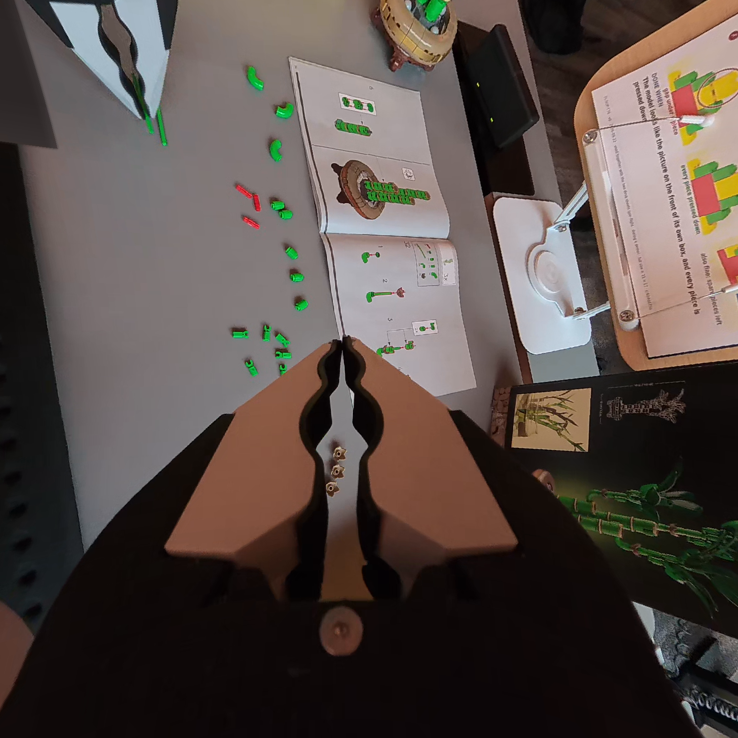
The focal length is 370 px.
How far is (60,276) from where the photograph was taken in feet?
0.873

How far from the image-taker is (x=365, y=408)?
0.101m

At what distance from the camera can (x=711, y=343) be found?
1.192ft

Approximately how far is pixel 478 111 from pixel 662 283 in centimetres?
35.4

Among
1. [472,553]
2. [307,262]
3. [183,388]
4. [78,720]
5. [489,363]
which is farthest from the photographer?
[489,363]

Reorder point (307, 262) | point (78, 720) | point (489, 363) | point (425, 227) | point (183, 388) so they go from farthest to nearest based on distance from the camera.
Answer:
point (489, 363) > point (425, 227) > point (307, 262) > point (183, 388) > point (78, 720)

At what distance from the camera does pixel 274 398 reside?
0.100 metres

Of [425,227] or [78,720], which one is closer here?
[78,720]

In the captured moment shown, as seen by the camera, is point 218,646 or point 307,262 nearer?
point 218,646

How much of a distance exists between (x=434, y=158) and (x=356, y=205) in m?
0.158

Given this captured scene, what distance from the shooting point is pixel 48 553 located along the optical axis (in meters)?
0.226

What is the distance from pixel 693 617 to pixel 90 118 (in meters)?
0.597

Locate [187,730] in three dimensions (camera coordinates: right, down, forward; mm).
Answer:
(-21, 41, 40)

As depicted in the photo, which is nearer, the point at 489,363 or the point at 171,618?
the point at 171,618

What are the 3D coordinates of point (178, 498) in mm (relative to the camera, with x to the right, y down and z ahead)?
(-39, 26, 71)

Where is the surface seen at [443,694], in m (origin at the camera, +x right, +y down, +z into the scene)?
(0.009, 0.040, 0.044)

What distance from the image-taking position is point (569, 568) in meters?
0.063

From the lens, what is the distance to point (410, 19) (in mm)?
419

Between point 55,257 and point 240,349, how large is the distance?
15.1 centimetres

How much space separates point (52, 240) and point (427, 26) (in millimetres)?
459

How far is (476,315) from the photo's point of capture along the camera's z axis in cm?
48.2

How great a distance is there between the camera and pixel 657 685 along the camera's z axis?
0.164 ft

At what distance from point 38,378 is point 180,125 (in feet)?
0.825
